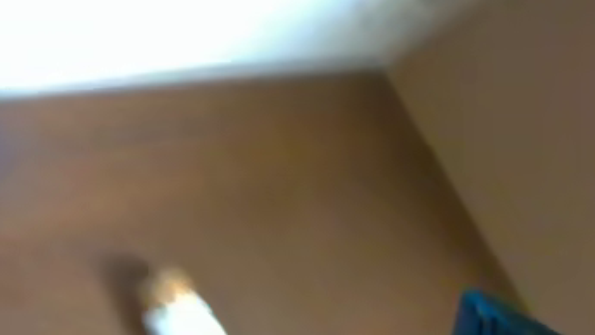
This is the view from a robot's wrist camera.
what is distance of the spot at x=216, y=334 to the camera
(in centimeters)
That's 50.3 centimeters.
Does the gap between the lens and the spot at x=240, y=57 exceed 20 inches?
Yes.
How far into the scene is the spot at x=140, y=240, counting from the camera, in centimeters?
I'd say 54.7 centimeters.
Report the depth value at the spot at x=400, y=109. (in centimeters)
About 99.7 centimeters.
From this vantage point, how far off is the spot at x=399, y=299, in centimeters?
Estimated at 75.8 centimeters.
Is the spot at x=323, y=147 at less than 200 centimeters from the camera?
Yes.
